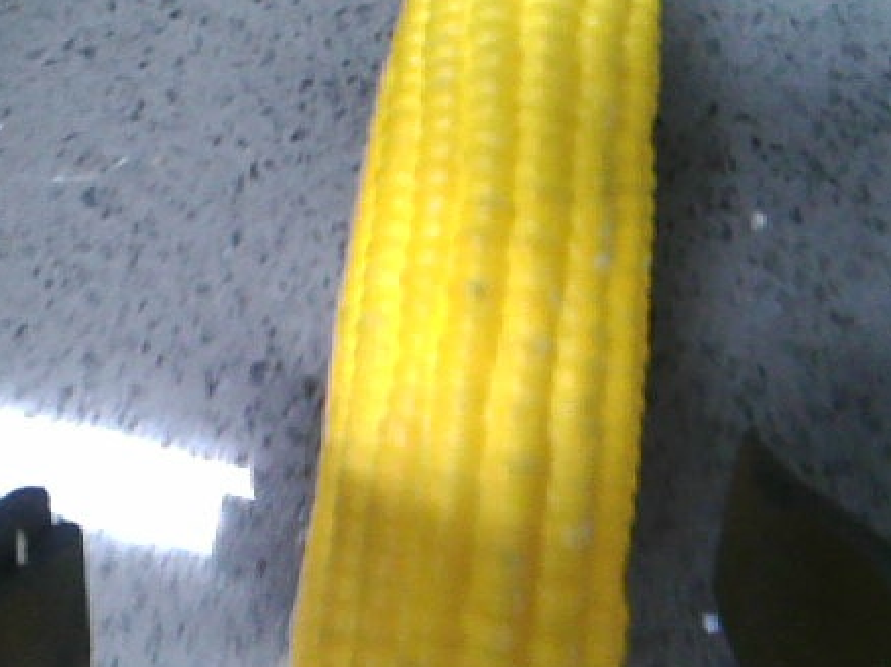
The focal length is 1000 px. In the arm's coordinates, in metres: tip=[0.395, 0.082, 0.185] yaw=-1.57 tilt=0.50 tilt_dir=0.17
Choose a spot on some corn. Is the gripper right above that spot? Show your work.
Corn: pixel (460, 617)
Where the gripper would land: (416, 528)
Error right in the picture ≈ 0.006 m
Error up in the picture ≈ -0.012 m
Picture right, in the arm's axes = (cos(yaw), sin(yaw)) = (cos(-1.57), sin(-1.57)) = (0.001, -1.000)
Picture up, in the arm's axes = (-sin(yaw), cos(yaw)) = (1.000, 0.001)
Move = error right × picture right + error up × picture up = 0.006 × (0.001, -1.000) + (-0.012) × (1.000, 0.001) = (-0.012, -0.006) m
New position = tip + move = (0.395, 0.082) + (-0.012, -0.006) = (0.383, 0.076) m
Length of the move = √((-0.012)² + (-0.006)²) = 0.013 m
Lined up (within 0.02 m)? 0.013 < 0.02, so yes
